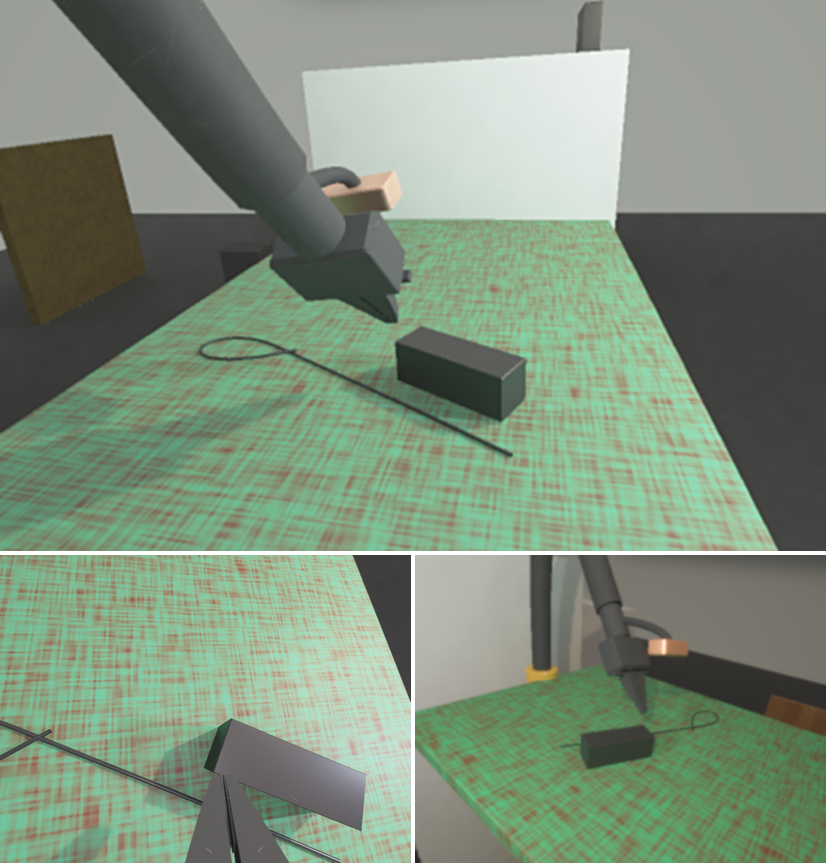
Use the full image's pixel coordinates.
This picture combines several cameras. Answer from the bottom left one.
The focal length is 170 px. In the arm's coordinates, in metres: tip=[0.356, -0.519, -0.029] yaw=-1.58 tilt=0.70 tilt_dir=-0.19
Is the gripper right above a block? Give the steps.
Block: at (288, 772)
Spot straight below the gripper: (204, 769)
Offset right in the image: about 0.056 m
Offset up in the image: about 0.000 m
Image right, in the arm's axes = (cos(yaw), sin(yaw)) = (cos(-1.58), sin(-1.58)) = (-0.009, -1.000)
Image up, in the arm's axes = (-sin(yaw), cos(yaw)) = (1.000, -0.009)
Move = offset right * image right + offset up * image up = 0.056 * (-0.009, -1.000) + 0.000 * (1.000, -0.009) = (-0.001, -0.056) m
New position = tip + move = (0.356, -0.519) + (-0.001, -0.056) = (0.355, -0.575) m
Distance to move = sqrt((-0.001)^2 + (-0.056)^2) = 0.056 m
Lined up (within 0.02 m)? 0.056 >= 0.02, so no
